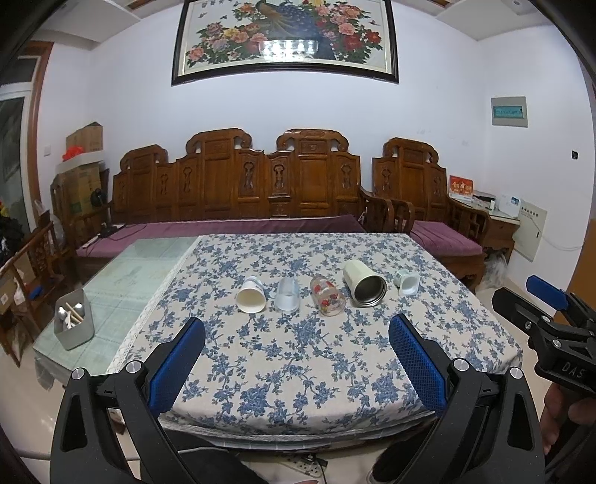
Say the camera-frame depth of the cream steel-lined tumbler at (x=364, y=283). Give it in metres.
0.570 metres

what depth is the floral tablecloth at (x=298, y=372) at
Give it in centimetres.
38.2 centimetres

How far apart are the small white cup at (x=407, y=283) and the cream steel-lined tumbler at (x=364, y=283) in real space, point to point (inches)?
5.5 inches

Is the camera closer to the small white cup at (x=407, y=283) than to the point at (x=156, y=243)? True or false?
true

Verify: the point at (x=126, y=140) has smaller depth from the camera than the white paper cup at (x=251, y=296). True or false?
false

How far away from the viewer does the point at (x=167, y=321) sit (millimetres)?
477 millimetres

